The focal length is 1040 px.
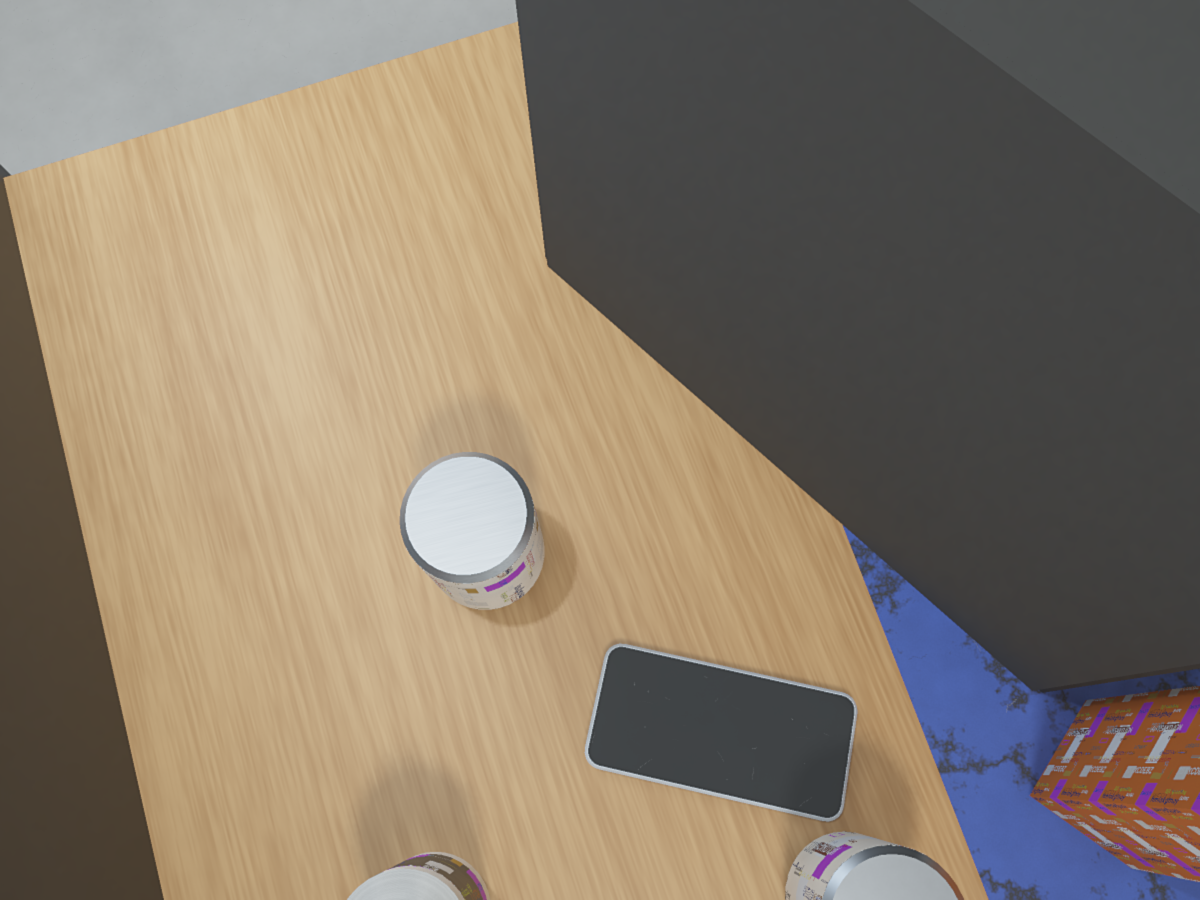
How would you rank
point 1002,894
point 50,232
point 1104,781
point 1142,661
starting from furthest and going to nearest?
point 50,232 > point 1002,894 > point 1104,781 > point 1142,661

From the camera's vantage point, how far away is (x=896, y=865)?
1.687 feet

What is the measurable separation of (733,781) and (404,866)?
20.1cm

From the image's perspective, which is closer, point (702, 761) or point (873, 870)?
point (873, 870)

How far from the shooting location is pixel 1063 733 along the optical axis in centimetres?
63.7

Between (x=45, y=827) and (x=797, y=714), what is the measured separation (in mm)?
413

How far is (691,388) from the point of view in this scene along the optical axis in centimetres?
69.6

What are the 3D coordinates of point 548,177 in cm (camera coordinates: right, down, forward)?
(-3.0, -15.9, 60.5)

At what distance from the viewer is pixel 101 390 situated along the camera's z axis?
2.311 ft

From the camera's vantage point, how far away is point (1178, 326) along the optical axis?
31.8 centimetres

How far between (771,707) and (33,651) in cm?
42.0

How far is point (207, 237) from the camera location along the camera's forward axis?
2.419 ft

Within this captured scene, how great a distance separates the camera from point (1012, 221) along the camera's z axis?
13.30 inches

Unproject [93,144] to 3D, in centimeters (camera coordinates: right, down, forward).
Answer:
(-87.4, -52.7, 179.4)

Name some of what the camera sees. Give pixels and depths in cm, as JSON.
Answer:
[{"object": "can", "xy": [473, 529], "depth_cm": 56.4}]

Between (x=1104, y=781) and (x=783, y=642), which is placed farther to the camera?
(x=783, y=642)

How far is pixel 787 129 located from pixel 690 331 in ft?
0.77

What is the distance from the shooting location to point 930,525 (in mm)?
571
